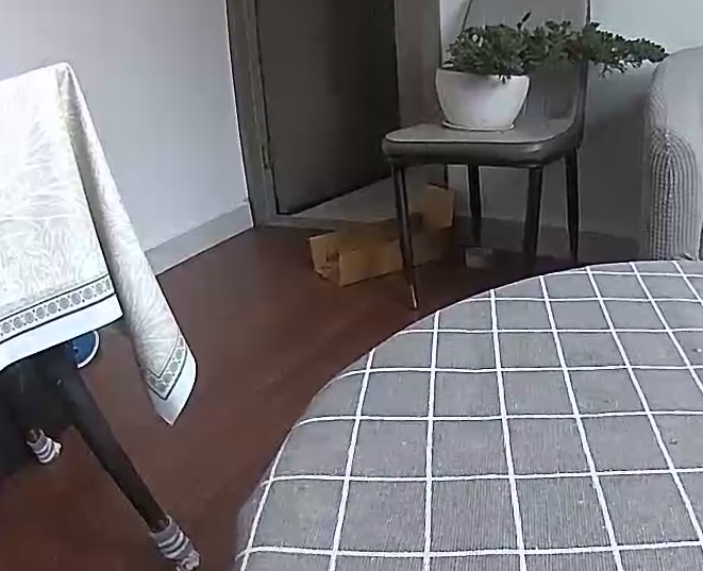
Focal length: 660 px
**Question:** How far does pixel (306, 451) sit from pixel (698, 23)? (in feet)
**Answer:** 5.2 ft.

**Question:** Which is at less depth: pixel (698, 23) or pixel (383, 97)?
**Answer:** Pixel (698, 23).

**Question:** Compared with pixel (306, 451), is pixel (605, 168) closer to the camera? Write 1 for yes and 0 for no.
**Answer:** 0

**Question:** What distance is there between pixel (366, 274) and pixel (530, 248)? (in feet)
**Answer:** 1.9 ft.

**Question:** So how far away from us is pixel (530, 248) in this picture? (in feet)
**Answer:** 4.6 ft.

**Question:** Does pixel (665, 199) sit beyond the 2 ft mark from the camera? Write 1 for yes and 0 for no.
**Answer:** 1

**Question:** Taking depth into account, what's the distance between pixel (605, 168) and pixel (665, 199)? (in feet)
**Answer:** 2.4 ft.

